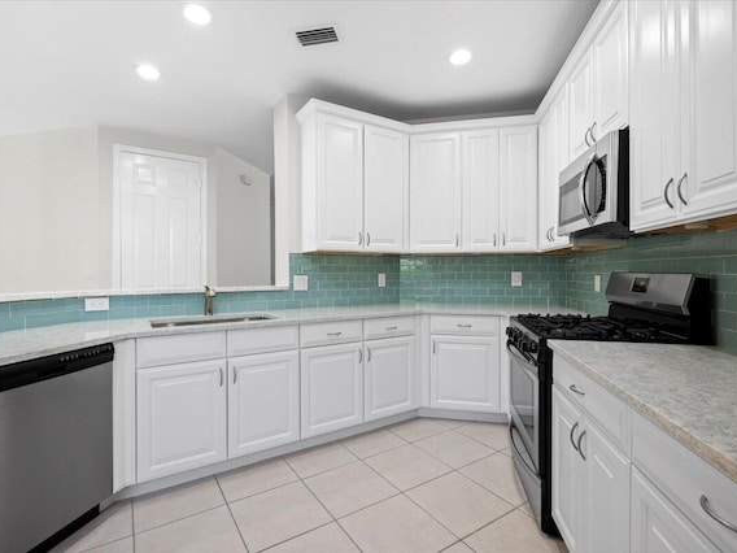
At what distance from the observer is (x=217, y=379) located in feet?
6.78

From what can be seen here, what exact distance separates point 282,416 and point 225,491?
1.62 ft

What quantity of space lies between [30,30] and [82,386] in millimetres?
2223

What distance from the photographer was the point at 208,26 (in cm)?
217

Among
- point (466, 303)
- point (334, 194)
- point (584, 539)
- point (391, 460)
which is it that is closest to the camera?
point (584, 539)

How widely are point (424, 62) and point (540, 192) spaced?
4.35 ft

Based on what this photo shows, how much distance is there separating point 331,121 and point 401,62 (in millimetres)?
637

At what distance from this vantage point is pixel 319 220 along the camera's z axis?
2.75m

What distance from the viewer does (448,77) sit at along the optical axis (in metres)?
2.77

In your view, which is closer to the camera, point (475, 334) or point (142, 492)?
point (142, 492)

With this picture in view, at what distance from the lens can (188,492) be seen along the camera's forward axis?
6.46ft

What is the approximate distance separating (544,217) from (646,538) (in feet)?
7.55

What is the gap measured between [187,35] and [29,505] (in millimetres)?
2558

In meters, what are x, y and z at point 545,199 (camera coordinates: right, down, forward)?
(1.33, -0.58, 2.79)

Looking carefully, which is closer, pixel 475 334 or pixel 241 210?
pixel 475 334

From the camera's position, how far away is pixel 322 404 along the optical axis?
2.46 metres

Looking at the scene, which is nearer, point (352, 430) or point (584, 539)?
point (584, 539)

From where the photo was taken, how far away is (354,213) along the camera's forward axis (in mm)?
2894

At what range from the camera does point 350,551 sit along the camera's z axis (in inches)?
61.2

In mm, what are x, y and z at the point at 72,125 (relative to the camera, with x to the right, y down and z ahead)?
(-3032, -1544, 3645)

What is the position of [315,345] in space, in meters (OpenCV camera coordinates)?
(-0.36, 0.47, 2.44)

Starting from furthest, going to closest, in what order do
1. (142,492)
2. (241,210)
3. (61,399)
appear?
1. (241,210)
2. (142,492)
3. (61,399)

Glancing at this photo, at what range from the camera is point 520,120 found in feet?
9.76
